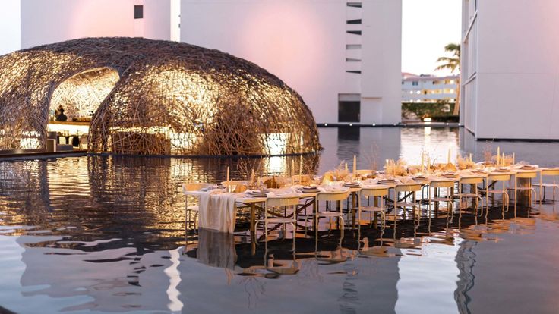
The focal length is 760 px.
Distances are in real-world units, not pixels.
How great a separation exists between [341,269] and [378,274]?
391mm

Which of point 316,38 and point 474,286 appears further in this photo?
point 316,38

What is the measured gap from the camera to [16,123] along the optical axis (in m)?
21.2

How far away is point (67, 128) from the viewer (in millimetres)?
24672

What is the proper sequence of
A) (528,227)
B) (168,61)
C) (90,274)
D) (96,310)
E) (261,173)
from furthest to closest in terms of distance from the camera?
(168,61) → (261,173) → (528,227) → (90,274) → (96,310)

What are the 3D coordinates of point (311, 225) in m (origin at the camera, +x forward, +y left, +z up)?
(9.67, -0.41, -0.88)

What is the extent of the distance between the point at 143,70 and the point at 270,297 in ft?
53.6

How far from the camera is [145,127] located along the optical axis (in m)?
20.6

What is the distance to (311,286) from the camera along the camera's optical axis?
6.39 m

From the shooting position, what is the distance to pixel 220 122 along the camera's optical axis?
814 inches

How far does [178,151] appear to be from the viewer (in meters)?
20.9

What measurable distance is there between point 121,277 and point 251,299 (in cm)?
134

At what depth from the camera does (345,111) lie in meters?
48.4

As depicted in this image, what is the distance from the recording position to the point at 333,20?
46.9 m

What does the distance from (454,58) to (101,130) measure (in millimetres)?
51859

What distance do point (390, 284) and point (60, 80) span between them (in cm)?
1706

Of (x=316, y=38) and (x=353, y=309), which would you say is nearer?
(x=353, y=309)

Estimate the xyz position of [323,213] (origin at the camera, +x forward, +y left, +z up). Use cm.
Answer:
(894, -53, -67)

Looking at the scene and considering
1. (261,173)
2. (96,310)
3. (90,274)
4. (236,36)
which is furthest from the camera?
(236,36)

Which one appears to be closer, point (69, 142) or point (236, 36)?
point (69, 142)

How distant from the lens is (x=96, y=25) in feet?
134

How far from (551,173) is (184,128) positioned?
1108 cm

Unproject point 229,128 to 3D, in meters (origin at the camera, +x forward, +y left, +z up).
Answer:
(20.72, 1.36, 0.78)
